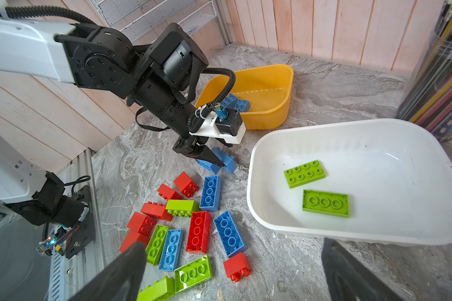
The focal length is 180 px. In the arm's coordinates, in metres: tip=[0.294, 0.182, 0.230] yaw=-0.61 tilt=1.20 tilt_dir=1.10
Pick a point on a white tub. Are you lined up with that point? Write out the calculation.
White tub: at (403, 124)
Where the gripper would land if lowered vertically: (282, 287)
Offset right in the image ≈ 0.210 m
Offset up in the image ≈ 0.164 m
Image right, in the arm's axes = (cos(yaw), sin(yaw)) = (cos(-0.61), sin(-0.61)) = (0.820, -0.573)
Image up, in the arm's axes = (-sin(yaw), cos(yaw)) = (0.573, 0.820)
Move = offset right × image right + offset up × image up = 0.210 × (0.820, -0.573) + 0.164 × (0.573, 0.820) = (0.266, 0.014) m
Goal = tip + move = (0.294, 0.182) + (0.266, 0.014) = (0.560, 0.196) m
Length of the move = √(0.266² + 0.014²) = 0.266 m
Lined up (within 0.02 m)? 0.266 ≥ 0.02, so no
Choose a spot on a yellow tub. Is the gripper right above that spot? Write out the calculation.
Yellow tub: at (275, 116)
Where the gripper would land if lowered vertically: (282, 287)
Offset right in the image ≈ 0.044 m, ignoring height (the point only appears left of the landing spot because of the viewpoint)
Offset up in the image ≈ 0.271 m
Image right, in the arm's axes = (cos(yaw), sin(yaw)) = (cos(-0.61), sin(-0.61)) = (0.820, -0.573)
Image up, in the arm's axes = (-sin(yaw), cos(yaw)) = (0.573, 0.820)
Move = offset right × image right + offset up × image up = 0.044 × (0.820, -0.573) + 0.271 × (0.573, 0.820) = (0.191, 0.197) m
Goal = tip + move = (0.294, 0.182) + (0.191, 0.197) = (0.485, 0.379) m
Length of the move = √(0.191² + 0.197²) = 0.274 m
Lined up (within 0.02 m)? 0.274 ≥ 0.02, so no
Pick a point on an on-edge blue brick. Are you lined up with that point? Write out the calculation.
On-edge blue brick: at (228, 160)
Where the gripper would land if lowered vertically: (282, 287)
Offset right in the image ≈ -0.070 m
Offset up in the image ≈ 0.203 m
Image right, in the arm's axes = (cos(yaw), sin(yaw)) = (cos(-0.61), sin(-0.61)) = (0.820, -0.573)
Image up, in the arm's axes = (-sin(yaw), cos(yaw)) = (0.573, 0.820)
Move = offset right × image right + offset up × image up = -0.070 × (0.820, -0.573) + 0.203 × (0.573, 0.820) = (0.059, 0.207) m
Goal = tip + move = (0.294, 0.182) + (0.059, 0.207) = (0.353, 0.389) m
Length of the move = √(0.059² + 0.207²) = 0.215 m
Lined up (within 0.02 m)? 0.215 ≥ 0.02, so no
